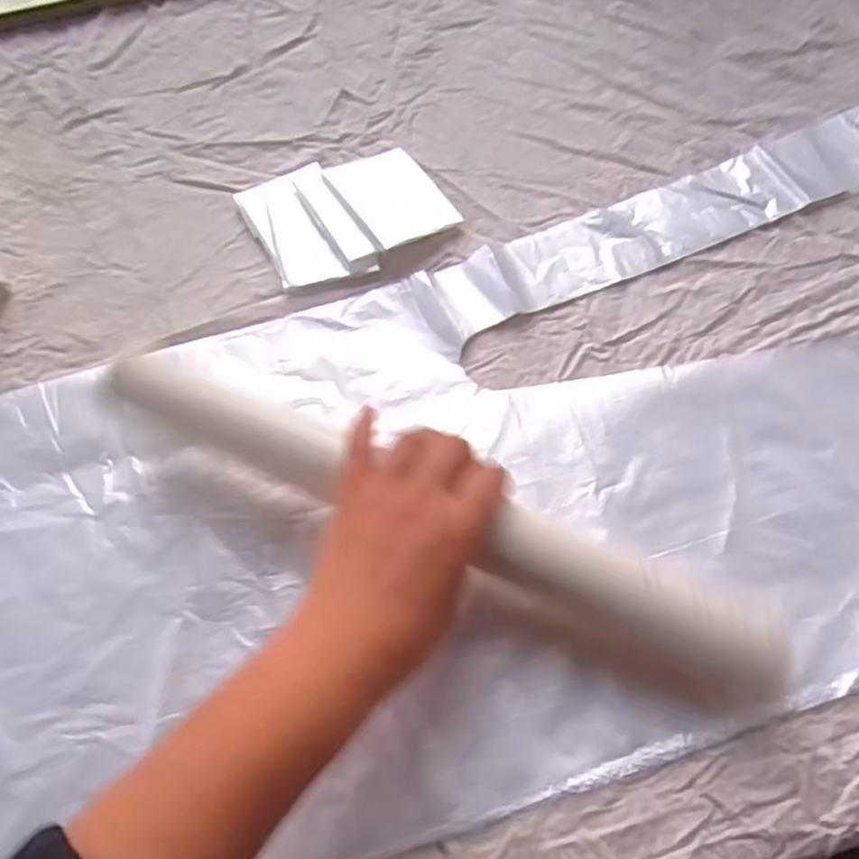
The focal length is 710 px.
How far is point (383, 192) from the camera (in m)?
0.474
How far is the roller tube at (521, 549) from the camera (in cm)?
36.1
